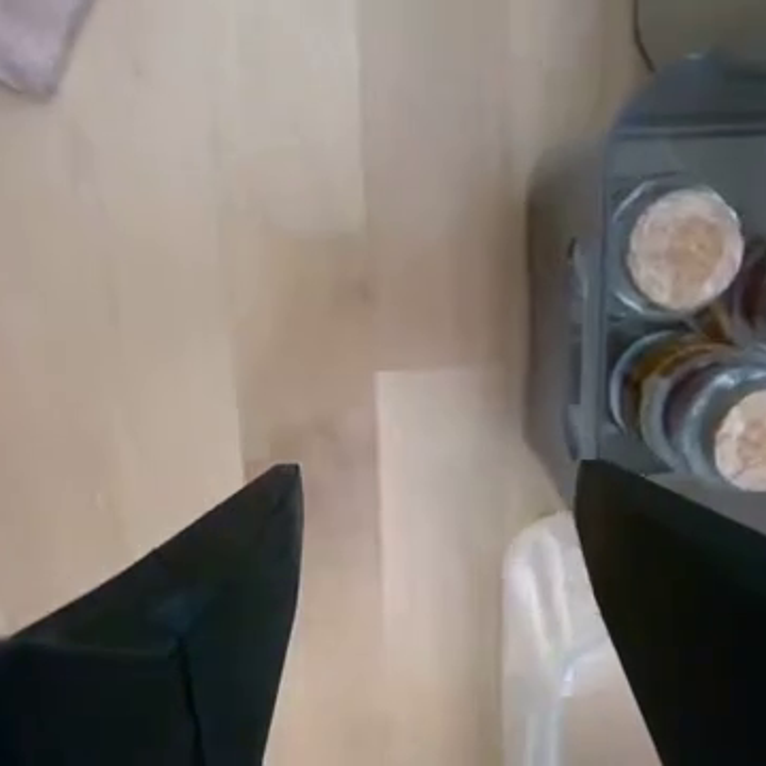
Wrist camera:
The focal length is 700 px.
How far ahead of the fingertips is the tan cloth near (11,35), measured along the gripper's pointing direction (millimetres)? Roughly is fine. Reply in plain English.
Approx. 139 mm.

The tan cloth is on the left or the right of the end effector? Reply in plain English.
My answer: left.

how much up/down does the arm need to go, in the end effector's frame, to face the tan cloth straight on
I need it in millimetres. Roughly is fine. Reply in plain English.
Should be 81 mm up.

